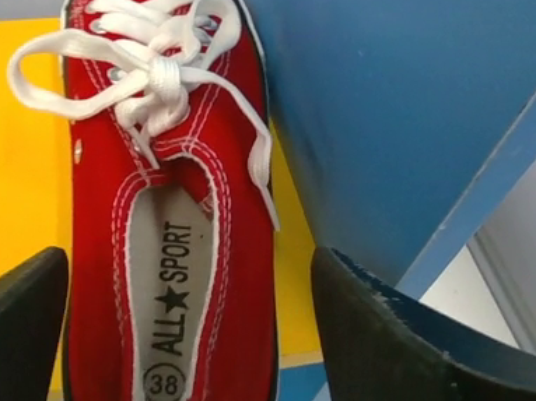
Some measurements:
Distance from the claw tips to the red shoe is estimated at 2 cm.
